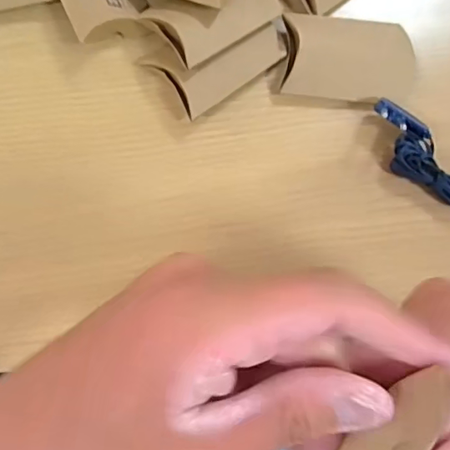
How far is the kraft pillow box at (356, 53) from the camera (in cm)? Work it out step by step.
Opposite edges: (289, 54), (416, 66)
True span ≈ 8.4 cm
Span in the image = √((416 − 289)² + (66 − 54)²) = 128 px
Focal length ≈ 470 px
Distance from the camera = focal length × true span / span in the image = 470 × 8.4 / 128 = 30.8 cm
